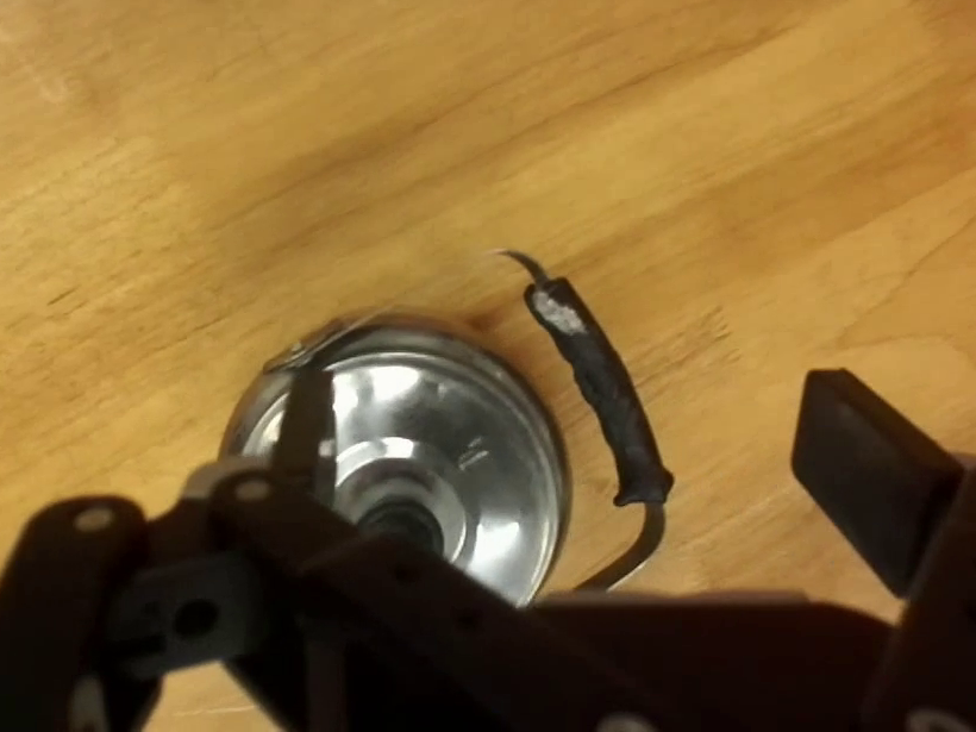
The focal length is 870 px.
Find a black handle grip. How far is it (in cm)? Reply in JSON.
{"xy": [555, 305], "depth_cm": 25.2}
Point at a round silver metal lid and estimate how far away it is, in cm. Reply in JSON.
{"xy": [449, 448], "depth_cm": 24.5}
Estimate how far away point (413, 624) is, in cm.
8.3
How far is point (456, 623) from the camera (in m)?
0.083
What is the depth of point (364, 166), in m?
0.314
